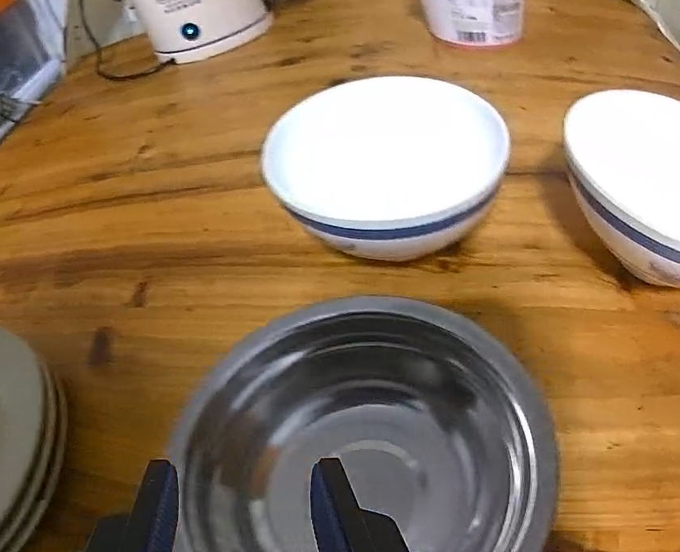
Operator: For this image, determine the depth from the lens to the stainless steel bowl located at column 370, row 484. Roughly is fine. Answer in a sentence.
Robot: The depth of the stainless steel bowl located at column 370, row 484 is 175 mm.
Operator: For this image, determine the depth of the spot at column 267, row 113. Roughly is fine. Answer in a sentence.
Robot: The depth of the spot at column 267, row 113 is 372 mm.
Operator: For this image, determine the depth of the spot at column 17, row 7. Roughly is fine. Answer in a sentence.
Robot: The depth of the spot at column 17, row 7 is 618 mm.
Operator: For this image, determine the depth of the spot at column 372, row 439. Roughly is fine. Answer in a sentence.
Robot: The depth of the spot at column 372, row 439 is 185 mm.
